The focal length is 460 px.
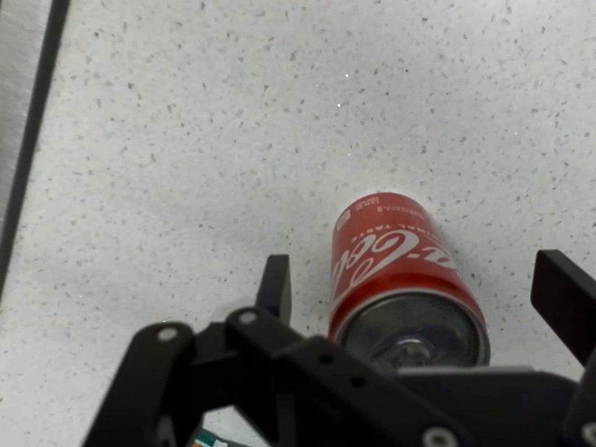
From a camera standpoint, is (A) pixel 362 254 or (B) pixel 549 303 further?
(A) pixel 362 254

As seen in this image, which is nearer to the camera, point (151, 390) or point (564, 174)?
point (151, 390)

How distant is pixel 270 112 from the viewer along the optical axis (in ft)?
0.750

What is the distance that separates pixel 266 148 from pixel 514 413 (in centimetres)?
17.8

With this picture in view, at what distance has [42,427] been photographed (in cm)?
31.2

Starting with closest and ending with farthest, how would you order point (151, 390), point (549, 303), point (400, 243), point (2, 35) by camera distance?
1. point (151, 390)
2. point (549, 303)
3. point (400, 243)
4. point (2, 35)

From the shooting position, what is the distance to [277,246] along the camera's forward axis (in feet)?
0.831

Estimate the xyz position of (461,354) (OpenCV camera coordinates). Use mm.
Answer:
(55, 44, 150)

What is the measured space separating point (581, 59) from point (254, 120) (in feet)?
0.522

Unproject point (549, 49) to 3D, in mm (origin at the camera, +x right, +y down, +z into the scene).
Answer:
(118, -82, 207)

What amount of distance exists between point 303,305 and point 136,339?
0.161m

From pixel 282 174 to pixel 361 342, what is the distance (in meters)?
0.115

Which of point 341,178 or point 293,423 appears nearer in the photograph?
point 293,423

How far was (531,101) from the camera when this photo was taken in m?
0.216

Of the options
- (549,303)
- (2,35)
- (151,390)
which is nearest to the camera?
(151,390)

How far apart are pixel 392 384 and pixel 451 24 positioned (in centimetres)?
18.2

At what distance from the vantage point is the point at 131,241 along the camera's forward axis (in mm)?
259

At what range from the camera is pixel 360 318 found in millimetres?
147

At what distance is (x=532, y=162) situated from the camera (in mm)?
226

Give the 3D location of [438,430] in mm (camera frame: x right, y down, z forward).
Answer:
(22, 33, 71)

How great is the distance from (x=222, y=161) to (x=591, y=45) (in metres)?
0.187

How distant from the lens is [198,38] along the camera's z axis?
21.9cm

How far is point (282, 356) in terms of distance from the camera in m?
0.094
